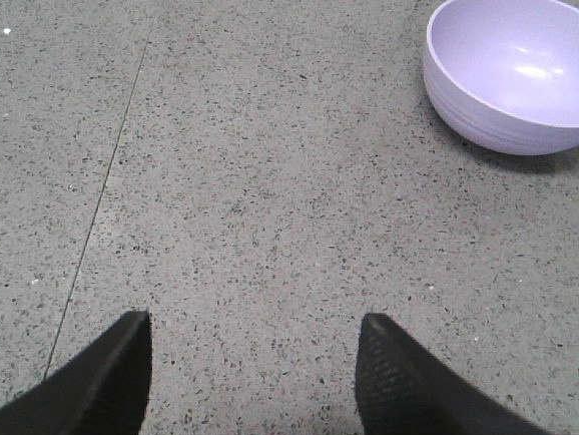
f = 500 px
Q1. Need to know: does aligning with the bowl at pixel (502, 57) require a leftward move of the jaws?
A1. No.

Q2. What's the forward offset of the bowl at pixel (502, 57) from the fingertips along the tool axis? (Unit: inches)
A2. 11

